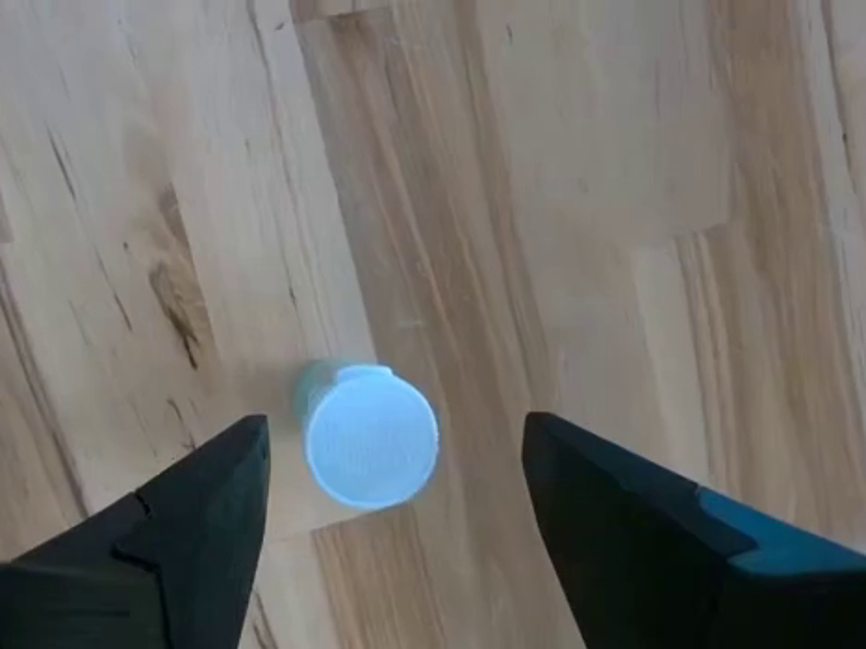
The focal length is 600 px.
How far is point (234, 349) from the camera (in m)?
0.170
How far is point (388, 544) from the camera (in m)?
0.181
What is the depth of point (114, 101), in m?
0.161
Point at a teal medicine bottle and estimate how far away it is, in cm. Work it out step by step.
Pixel: (373, 440)
Edges: (303, 434), (438, 434)
Span in the image = 438 - 303 = 135 px
Real span ≈ 2.7 cm
Distance = focal length · real span / span in the image = 600 · 2.7 / 135 = 12.0 cm
